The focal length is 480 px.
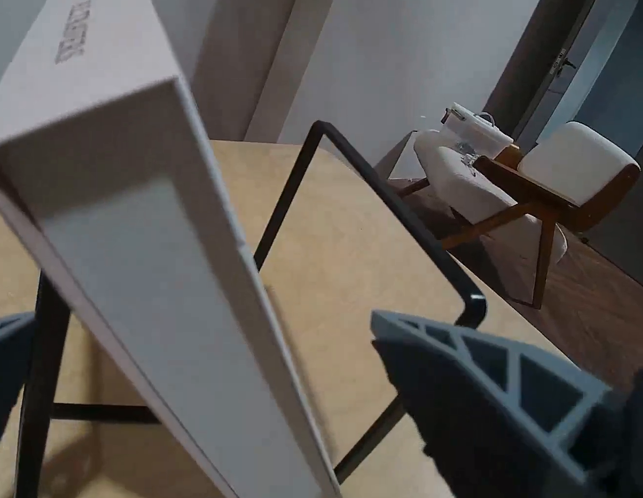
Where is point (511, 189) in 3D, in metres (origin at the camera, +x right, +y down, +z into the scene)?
(0.782, -0.233, 2.033)

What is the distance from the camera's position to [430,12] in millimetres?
1886

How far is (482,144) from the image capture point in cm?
231.6

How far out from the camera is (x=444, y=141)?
7.567 ft

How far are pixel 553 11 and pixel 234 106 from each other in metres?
2.35

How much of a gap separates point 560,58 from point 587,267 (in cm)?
127.9

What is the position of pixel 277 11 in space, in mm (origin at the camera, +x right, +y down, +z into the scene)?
(-136, -854, 1632)

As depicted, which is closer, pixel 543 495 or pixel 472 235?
pixel 543 495

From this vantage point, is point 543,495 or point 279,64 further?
point 279,64

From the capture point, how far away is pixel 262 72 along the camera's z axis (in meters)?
1.77

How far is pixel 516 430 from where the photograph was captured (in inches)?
3.03

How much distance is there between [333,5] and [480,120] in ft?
3.46

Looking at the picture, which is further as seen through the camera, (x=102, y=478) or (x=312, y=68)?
(x=312, y=68)

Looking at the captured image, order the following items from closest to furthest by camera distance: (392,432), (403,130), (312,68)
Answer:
(392,432), (312,68), (403,130)

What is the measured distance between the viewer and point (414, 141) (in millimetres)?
2395

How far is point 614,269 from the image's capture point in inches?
129.57

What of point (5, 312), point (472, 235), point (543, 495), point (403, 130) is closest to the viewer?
point (543, 495)

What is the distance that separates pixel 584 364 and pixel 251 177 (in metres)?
2.07

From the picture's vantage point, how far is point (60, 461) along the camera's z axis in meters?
0.18

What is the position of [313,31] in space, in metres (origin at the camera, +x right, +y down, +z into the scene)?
(-0.006, -0.751, 1.601)

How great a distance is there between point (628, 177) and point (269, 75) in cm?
149.0

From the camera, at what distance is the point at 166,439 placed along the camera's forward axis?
0.717 ft

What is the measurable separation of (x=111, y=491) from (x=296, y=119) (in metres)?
1.69
